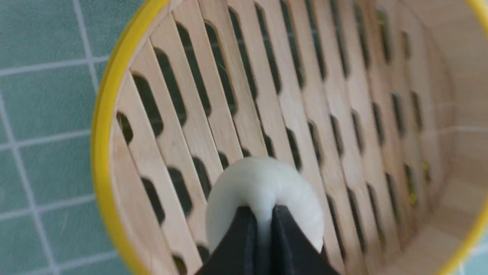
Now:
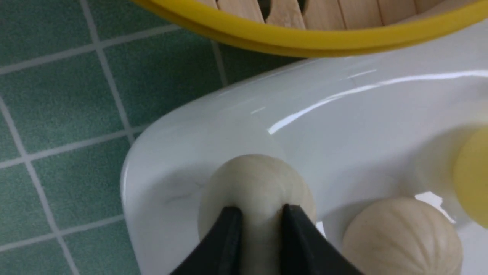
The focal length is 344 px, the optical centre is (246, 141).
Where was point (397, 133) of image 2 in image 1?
out of view
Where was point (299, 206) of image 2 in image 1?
on the gripper
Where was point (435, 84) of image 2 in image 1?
out of view
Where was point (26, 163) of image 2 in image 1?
out of view
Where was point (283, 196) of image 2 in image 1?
moved
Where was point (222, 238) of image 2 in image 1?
on the gripper
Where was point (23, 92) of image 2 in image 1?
out of view
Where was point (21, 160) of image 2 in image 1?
out of view
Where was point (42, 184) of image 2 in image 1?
out of view
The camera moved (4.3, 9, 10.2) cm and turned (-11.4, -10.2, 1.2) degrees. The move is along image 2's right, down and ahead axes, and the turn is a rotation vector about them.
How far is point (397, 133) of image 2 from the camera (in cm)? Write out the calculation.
Same point in image 1: out of view, so can't triangulate
Depth by eye ≈ 16.6 cm
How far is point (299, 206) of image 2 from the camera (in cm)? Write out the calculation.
Same point in image 1: it moves with the camera, so can't triangulate
Depth by eye ≈ 11.7 cm
